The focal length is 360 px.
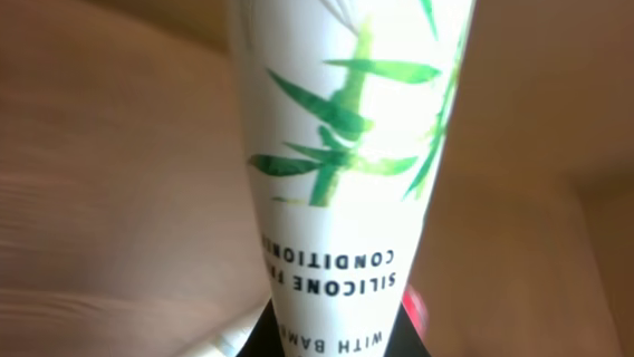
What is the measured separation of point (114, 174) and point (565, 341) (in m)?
0.903

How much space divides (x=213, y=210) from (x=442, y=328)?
1.391ft

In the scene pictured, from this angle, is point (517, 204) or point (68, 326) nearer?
point (68, 326)

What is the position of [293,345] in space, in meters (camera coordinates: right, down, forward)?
(-0.004, 0.028, 0.061)

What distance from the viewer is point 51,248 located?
387 millimetres

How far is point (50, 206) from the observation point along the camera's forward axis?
0.399 meters

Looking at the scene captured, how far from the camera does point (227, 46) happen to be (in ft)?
1.869

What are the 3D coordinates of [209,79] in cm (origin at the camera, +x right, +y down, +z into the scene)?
(-16.3, -15.0, 55.0)

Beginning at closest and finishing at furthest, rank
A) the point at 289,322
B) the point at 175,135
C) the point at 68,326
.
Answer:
1. the point at 289,322
2. the point at 68,326
3. the point at 175,135

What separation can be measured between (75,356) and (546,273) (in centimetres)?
87.6

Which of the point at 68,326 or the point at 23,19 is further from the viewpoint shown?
the point at 23,19

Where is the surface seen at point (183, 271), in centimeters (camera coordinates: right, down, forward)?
(-16.1, 11.3, 44.3)

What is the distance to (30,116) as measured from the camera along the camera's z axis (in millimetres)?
419

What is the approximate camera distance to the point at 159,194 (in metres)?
0.459

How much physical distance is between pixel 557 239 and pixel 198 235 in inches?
33.56

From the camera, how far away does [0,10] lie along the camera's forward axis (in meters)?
0.441

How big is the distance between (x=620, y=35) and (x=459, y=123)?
28.0 centimetres

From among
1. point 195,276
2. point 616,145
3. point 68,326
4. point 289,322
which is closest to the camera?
point 289,322

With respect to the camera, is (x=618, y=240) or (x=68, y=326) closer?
(x=68, y=326)

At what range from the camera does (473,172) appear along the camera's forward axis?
0.797 meters

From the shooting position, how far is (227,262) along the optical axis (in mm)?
472

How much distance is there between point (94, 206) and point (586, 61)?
72.2cm

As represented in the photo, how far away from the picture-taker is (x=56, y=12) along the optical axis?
18.61 inches
